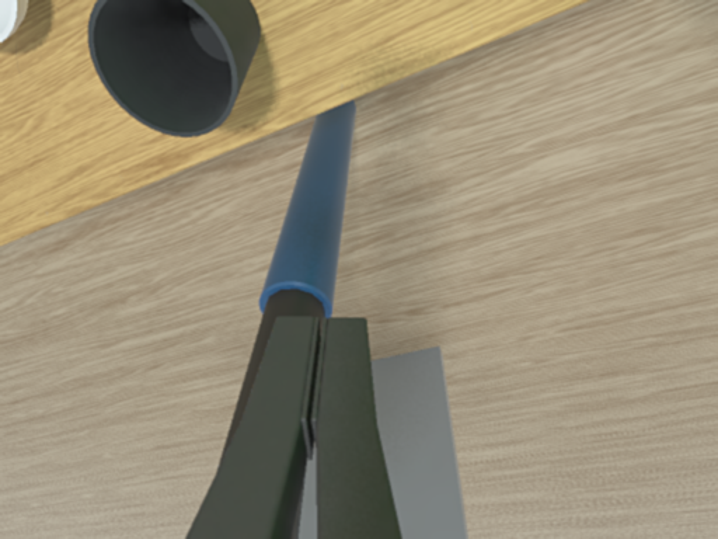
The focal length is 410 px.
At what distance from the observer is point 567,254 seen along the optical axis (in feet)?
4.131

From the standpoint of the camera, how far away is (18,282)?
4.710 ft

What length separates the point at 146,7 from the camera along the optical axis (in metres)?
0.248

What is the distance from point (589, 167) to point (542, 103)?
0.237 m

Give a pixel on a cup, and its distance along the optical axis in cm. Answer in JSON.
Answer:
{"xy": [174, 59], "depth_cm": 28.8}

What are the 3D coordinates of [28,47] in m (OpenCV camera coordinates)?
(-0.266, -0.179, 0.327)

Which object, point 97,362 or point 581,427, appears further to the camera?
point 581,427

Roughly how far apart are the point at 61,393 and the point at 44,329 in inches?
19.88

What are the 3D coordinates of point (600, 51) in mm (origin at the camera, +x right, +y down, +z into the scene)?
(528, -476, 886)

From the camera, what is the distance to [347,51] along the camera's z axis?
32.1 cm

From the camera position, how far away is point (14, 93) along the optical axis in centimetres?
35.2

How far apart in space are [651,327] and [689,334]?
0.154 meters

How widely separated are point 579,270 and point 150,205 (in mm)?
1339

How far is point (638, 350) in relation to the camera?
5.084 feet

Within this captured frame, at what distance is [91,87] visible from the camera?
0.347m

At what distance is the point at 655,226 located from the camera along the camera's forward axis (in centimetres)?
117.9

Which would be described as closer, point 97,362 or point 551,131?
point 551,131

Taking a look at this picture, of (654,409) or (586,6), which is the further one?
(654,409)
